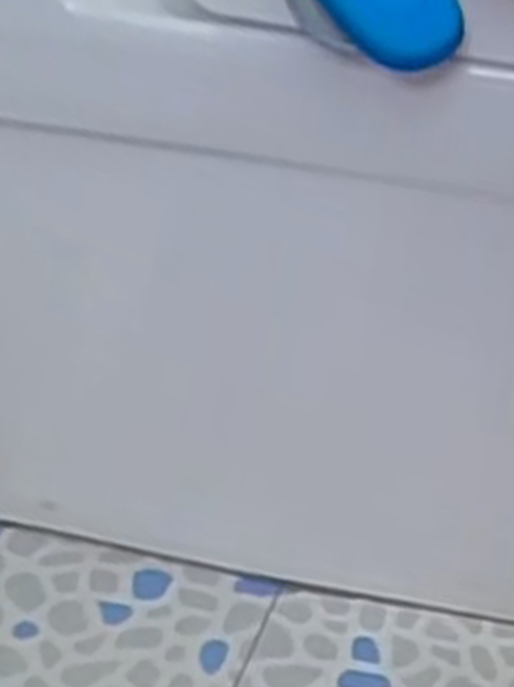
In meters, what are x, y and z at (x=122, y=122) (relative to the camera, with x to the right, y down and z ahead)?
(-0.075, -0.124, 0.755)

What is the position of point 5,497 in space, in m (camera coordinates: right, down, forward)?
(-0.180, 0.111, 0.962)

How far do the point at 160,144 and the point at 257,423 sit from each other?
0.231 m

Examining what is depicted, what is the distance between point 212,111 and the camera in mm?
730

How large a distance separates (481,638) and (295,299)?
267 millimetres

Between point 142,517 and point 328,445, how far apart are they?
15.4cm

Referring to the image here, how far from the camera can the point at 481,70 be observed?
2.199ft

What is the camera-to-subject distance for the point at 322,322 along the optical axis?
0.839 meters

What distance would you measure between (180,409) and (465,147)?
308 millimetres

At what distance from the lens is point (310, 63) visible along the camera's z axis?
690 millimetres

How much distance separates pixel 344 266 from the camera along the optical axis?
2.616ft

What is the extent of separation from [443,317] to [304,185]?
0.422ft

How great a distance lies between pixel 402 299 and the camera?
0.807 metres

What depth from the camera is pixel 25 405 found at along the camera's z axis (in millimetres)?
927

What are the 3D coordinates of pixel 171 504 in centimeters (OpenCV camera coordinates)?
(-6.1, 11.6, 95.4)

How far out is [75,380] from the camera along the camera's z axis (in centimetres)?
91.1

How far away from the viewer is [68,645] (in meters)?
0.882

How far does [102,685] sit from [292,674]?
4.84 inches
